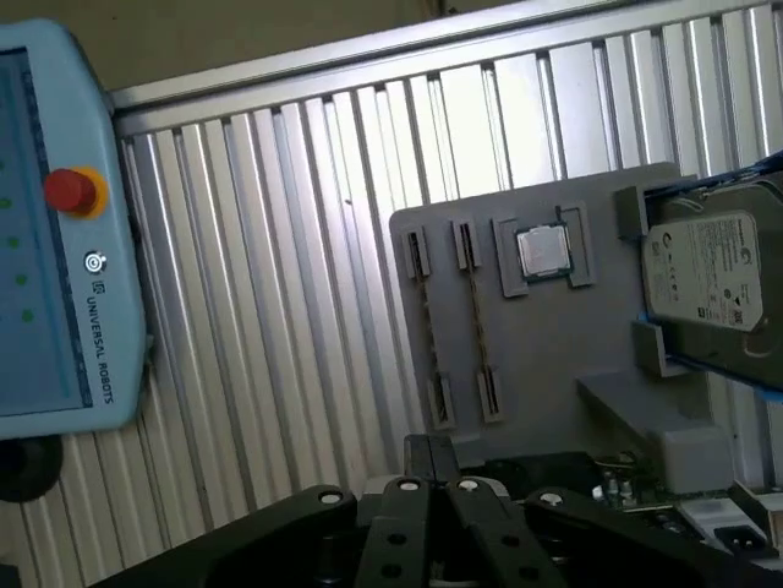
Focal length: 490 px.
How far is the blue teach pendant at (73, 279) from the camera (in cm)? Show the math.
Real size: about 27.8 cm
Endpoints: (73, 42), (73, 431)
Size in pixels = 431 - 42 = 389 px
Distance = focal length * real size / size in pixels = 490 * 27.8 / 389 = 35.0 cm
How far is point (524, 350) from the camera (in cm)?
35.3
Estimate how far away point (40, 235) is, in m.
0.35
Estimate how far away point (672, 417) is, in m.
0.24
